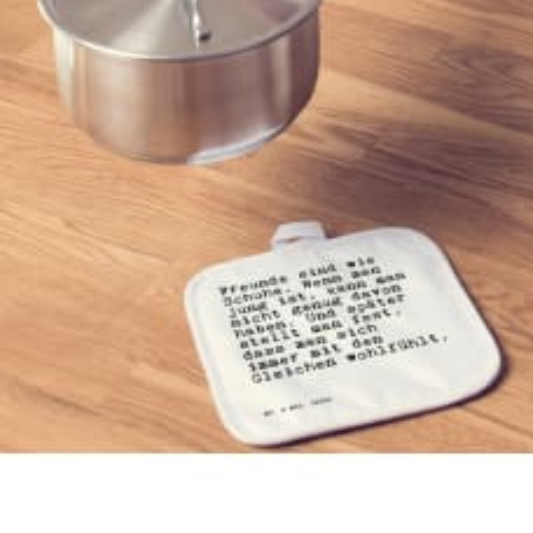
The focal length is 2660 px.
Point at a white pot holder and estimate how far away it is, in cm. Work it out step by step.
Position in the image: (335, 333)
Opposite edges: (195, 340), (485, 326)
Size in pixels = √((485 - 195)² + (340 - 326)²) = 290 px
Physical size ≈ 17.1 cm
Depth = focal length × physical size / size in pixels = 2660 × 17.1 / 290 = 156.8 cm
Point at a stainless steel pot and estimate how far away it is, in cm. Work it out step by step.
Position in the image: (185, 31)
Opposite edges: (54, 45), (316, 15)
Size in pixels = √((316 - 54)² + (45 - 15)²) = 264 px
Physical size ≈ 15.5 cm
Depth = focal length × physical size / size in pixels = 2660 × 15.5 / 264 = 156.2 cm
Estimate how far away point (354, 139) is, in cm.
174.3
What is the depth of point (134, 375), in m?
1.539
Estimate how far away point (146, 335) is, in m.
1.568
